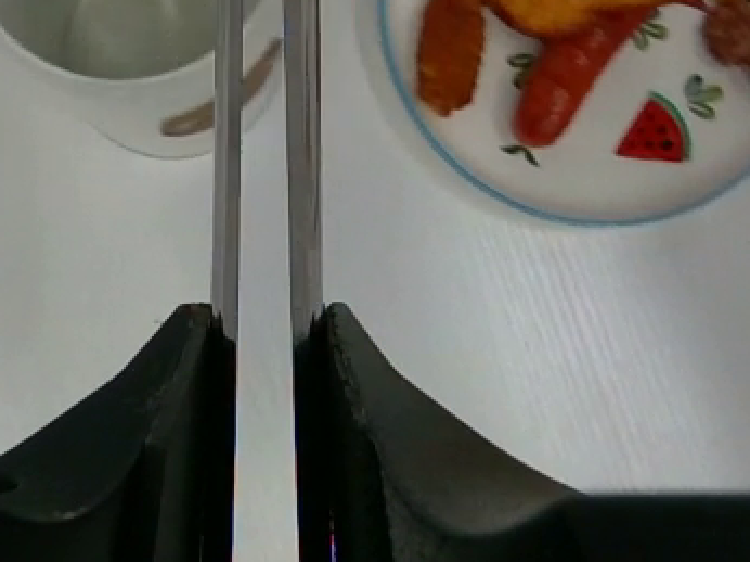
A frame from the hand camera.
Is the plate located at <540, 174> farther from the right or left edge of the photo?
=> left
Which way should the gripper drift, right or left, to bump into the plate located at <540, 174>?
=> right
